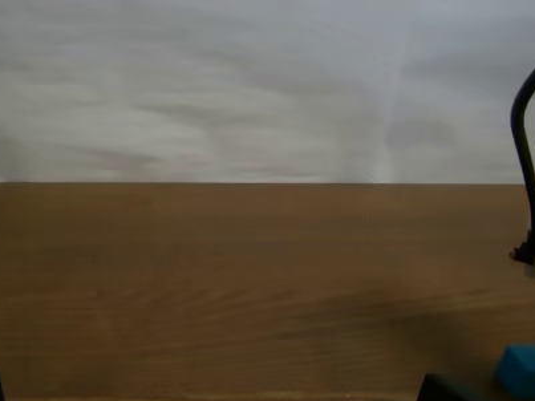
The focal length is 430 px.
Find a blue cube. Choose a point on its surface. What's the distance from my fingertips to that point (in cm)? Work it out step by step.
Where the fingertips would meet: pixel (205, 399), depth ≈ 9.6 cm
Blue cube: pixel (526, 372), depth ≈ 29.8 cm
Ahead = object depth - fingertip depth = 29.8 - 9.6 = 20.2 cm
Right of the fingertips ≈ 22.5 cm
Down from the fingertips ≈ 5.7 cm
Distance = sqrt(ahead^2 + right^2 + down^2) = sqrt(20.2^2 + 22.5^2 + 5.7^2) = 30.8 cm
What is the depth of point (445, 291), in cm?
41.6
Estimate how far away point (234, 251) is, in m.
0.476
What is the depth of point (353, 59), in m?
0.556
